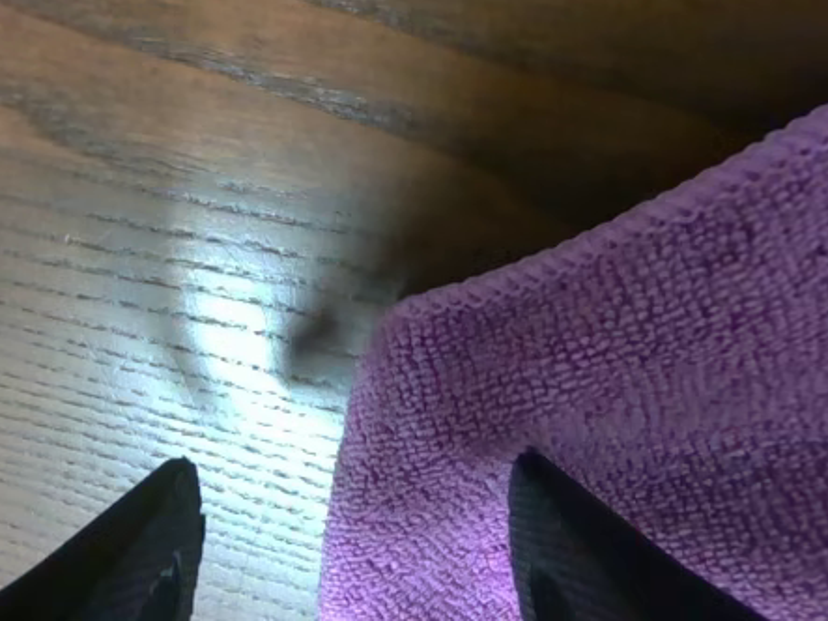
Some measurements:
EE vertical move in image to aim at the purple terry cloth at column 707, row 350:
Up.
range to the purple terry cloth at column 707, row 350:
3.2 inches.
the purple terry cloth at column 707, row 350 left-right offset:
Right: 1.9 inches.
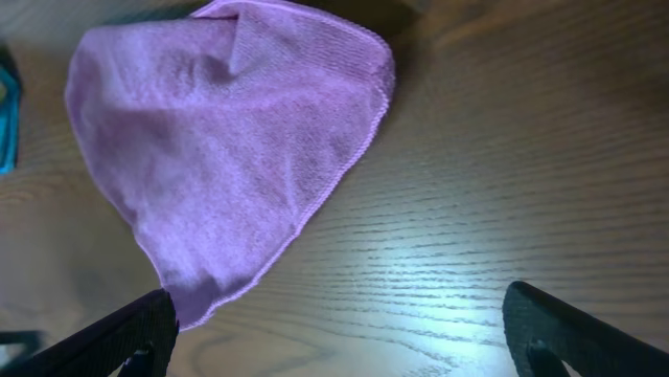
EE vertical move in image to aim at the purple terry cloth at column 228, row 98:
Up.
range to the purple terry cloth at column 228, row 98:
9.0 inches.
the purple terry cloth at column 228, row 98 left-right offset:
Left: 2.8 inches.
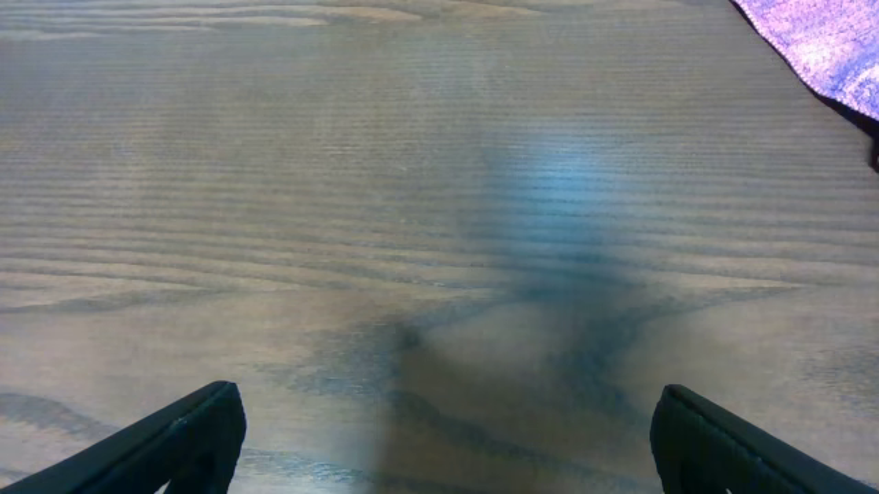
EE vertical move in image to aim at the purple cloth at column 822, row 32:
Up.
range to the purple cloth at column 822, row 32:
9.5 inches.
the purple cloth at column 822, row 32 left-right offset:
Right: 8.2 inches.
